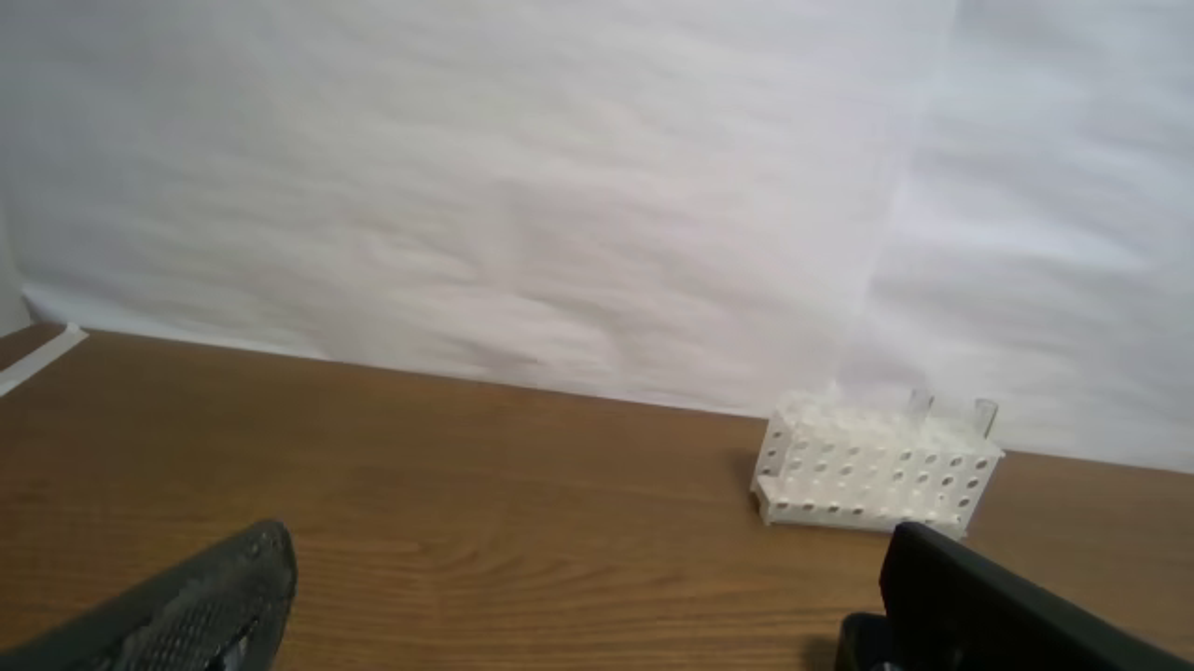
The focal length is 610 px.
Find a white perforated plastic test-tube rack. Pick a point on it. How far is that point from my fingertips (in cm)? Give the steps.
Where the fingertips would meet: at (586, 559), depth: about 9.7 cm
White perforated plastic test-tube rack: at (860, 468), depth: about 49.4 cm
Forward = object depth - fingertip depth = 49.4 - 9.7 = 39.7 cm
Right of the fingertips: about 22.5 cm
Down from the fingertips: about 7.3 cm
Distance = sqrt(forward^2 + right^2 + down^2) = sqrt(39.7^2 + 22.5^2 + 7.3^2) = 46.2 cm
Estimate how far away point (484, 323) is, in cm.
64.5
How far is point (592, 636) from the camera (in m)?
0.377
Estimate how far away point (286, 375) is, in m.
0.620
